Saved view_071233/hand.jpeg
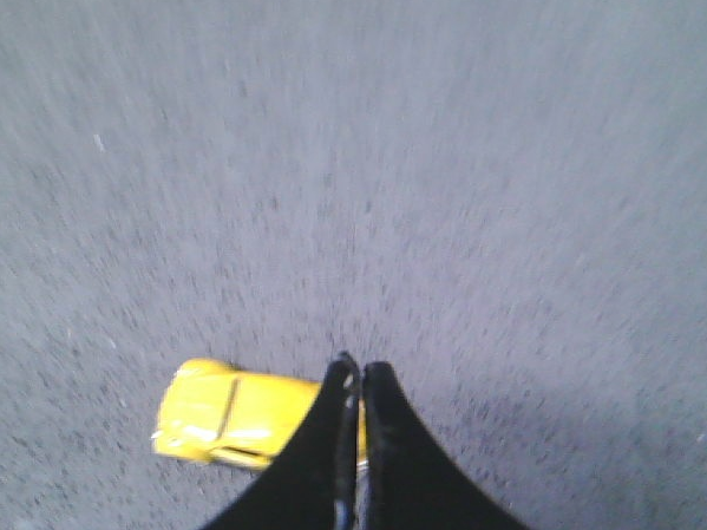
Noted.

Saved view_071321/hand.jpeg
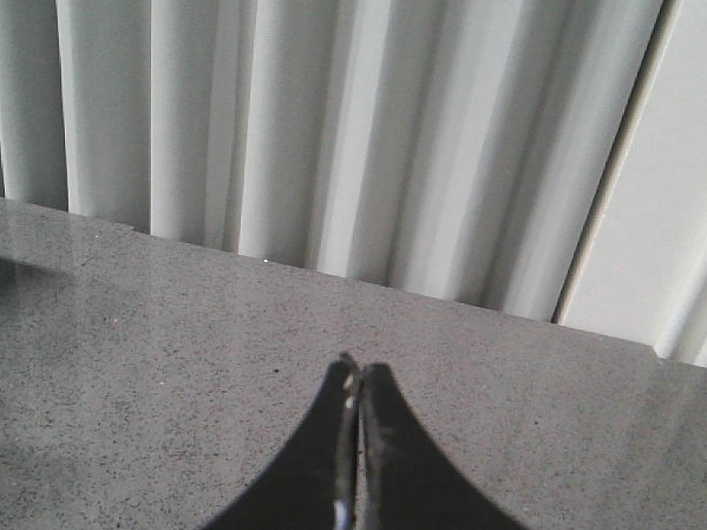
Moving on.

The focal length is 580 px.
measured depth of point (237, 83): 68.3 cm
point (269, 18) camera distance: 62.2 cm
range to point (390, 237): 72.8 cm
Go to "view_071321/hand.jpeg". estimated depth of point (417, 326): 66.3 cm
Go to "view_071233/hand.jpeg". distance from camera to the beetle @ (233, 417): 27.1 cm
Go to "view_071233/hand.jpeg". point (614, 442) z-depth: 31.6 cm
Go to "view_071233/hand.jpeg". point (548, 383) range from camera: 32.9 cm
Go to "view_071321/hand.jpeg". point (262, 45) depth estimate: 63.7 cm
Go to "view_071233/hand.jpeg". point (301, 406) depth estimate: 28.2 cm
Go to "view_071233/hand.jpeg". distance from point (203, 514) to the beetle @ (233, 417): 5.5 cm
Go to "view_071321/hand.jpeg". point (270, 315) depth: 63.8 cm
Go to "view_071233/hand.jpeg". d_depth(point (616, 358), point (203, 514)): 5.1 cm
